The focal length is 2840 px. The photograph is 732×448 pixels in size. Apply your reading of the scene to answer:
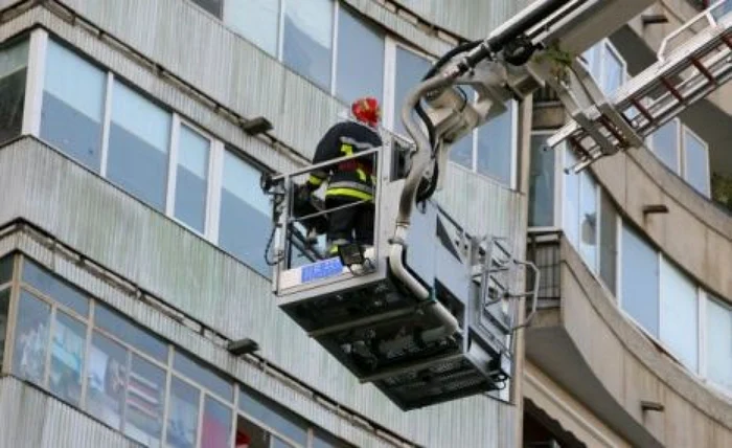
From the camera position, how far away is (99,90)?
3159 cm

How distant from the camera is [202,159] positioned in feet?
108

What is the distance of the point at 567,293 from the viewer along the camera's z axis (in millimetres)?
38156

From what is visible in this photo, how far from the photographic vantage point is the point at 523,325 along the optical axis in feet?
86.9

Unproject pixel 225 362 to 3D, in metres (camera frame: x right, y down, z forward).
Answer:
(-1.59, 1.56, 31.98)

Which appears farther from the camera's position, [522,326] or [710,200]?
[710,200]

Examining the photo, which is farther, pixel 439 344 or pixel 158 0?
pixel 158 0

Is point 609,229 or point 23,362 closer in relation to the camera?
point 23,362

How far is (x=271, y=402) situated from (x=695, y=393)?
11430 millimetres

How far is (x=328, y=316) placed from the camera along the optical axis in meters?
25.4

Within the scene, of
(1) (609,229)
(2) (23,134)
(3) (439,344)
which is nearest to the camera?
(3) (439,344)

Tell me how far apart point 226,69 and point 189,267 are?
9.09 feet

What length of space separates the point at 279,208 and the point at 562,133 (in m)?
3.24

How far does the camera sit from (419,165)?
25.2 metres

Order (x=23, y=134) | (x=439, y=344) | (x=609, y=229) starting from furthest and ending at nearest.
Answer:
(x=609, y=229) → (x=23, y=134) → (x=439, y=344)

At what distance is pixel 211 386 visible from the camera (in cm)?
3180

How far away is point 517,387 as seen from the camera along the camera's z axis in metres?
36.3

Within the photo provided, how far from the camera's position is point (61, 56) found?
31.3m

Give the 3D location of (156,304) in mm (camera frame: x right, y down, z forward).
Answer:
(-2316, 884, 31344)

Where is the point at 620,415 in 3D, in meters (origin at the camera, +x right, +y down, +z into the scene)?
(3.59, 2.69, 40.06)

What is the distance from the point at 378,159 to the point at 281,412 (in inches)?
310

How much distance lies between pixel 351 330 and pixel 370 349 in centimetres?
43

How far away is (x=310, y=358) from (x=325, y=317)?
7774 millimetres
